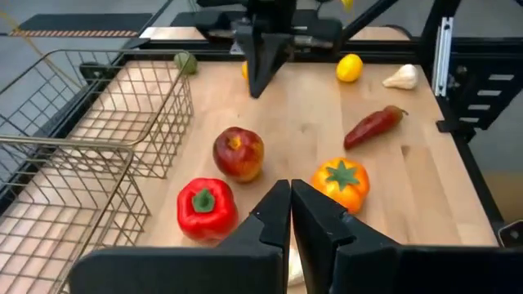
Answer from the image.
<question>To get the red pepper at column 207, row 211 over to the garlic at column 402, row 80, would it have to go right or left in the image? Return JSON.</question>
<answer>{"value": "right"}</answer>
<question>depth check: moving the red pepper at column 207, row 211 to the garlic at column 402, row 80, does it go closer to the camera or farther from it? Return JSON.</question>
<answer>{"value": "farther"}</answer>
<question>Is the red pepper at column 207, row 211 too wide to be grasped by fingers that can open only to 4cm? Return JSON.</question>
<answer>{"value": true}</answer>
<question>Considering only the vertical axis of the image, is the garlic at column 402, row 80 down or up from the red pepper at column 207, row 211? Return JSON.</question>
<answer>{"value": "up"}</answer>
